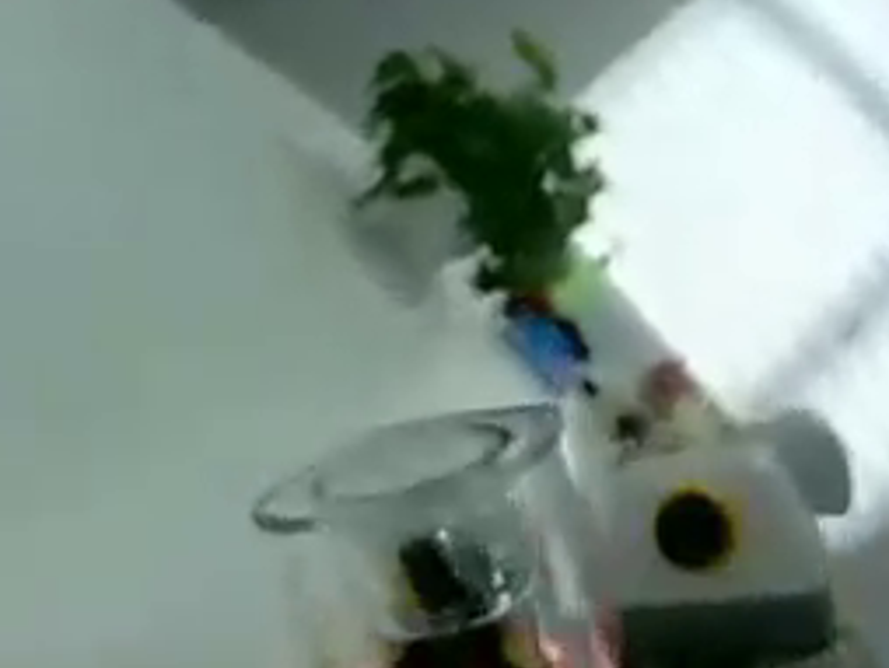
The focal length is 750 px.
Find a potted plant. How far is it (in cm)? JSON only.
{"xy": [470, 152], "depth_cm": 90.0}
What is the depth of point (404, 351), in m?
0.739
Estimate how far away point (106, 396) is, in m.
0.306
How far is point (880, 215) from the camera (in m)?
2.240
